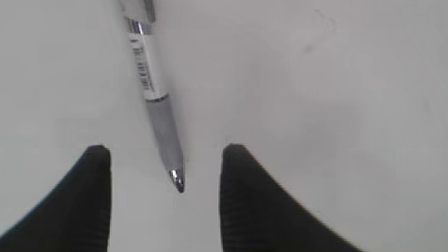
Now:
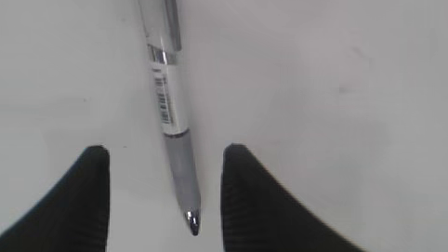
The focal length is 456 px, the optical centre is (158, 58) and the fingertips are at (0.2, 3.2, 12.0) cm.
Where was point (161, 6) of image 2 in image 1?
out of view
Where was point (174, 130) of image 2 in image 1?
[154, 95]
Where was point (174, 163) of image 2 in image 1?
[156, 125]
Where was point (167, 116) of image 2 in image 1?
[147, 83]
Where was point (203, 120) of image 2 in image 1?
[184, 93]
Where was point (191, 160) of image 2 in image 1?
[172, 123]
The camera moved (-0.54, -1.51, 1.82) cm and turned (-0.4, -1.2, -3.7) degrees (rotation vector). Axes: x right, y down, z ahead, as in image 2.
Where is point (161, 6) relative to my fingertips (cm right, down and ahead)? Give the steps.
In image 1: out of view, so can't triangulate
Estimated depth ~ 18.1 cm
Right of the camera = (x - centre x) * depth / focal length = (161 - 158) * 18.1 / 456 = 0.1 cm
Down from the camera = (y - centre y) * depth / focal length = (6 - 58) * 18.1 / 456 = -2.1 cm
From the fingertips = (right, down, depth) - fingertips = (0.1, -2.1, 18.1) - (0.2, 3.2, 12.0) = (-0.1, -5.3, 6.1) cm
If I closed now, would that point be between the fingertips? no
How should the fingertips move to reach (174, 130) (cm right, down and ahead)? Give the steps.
In image 1: (154, 95)
Lens distortion: small
With the camera's turn undone = (154, 95) rotated by (0.4, 1.2, 3.7) degrees = (161, 92)
Disparity in y = 92 - 130 = -38 px
Pixels from centre = 92 - 58 = 34 px
Depth = (focal length * move down - pixels from centre * move ahead) / disparity = (456 * (-1.51) - 34 * 1.82) / (-38) = (-688.56 - 61.88) / (-38) = -750.44 / (-38) = 19.7 cm
Right of the camera = (x - centre x) * depth / focal length = (174 - 158) * 19.7 / 456 = 0.7 cm
Down from the camera = (y - centre y) * depth / focal length = (130 - 58) * 19.7 / 456 = 3.1 cm
From the fingertips = (right, down, depth) - fingertips = (0.7, 3.1, 19.7) - (0.2, 3.2, 12.0) = (0.5, -0.1, 7.7) cm
If I closed now, would that point be between the fingertips? no
